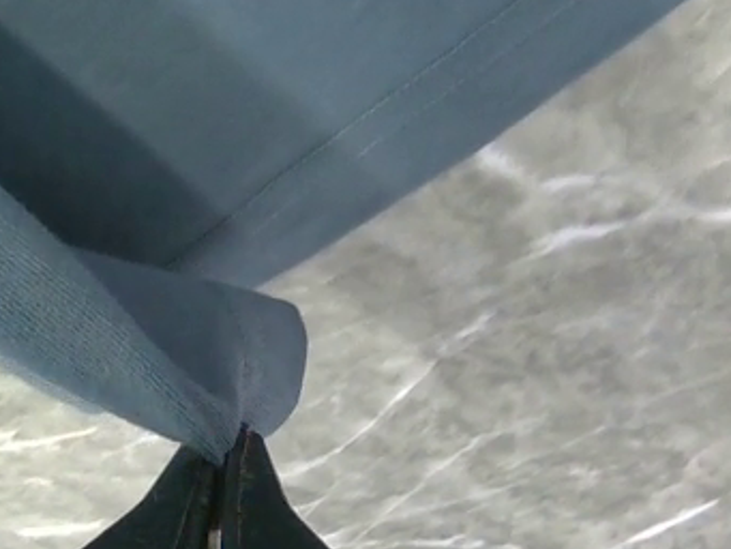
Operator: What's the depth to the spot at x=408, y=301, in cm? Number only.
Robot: 21.0
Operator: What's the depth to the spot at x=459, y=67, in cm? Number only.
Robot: 16.4
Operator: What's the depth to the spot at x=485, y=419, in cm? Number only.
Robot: 24.5
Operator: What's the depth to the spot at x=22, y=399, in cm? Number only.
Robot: 21.1
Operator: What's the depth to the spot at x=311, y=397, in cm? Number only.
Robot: 22.7
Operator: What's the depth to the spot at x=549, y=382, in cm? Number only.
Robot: 23.8
